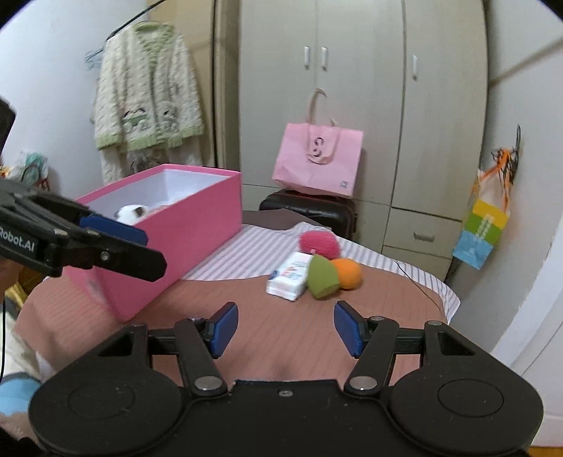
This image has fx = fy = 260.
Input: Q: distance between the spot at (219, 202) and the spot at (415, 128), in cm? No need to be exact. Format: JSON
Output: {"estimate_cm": 84}
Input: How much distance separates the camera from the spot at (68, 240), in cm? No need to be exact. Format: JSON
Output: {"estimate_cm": 9}
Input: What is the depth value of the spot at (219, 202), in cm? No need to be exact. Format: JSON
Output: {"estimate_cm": 39}
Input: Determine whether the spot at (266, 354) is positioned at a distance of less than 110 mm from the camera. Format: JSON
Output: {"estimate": false}
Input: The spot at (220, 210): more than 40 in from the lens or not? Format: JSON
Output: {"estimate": false}
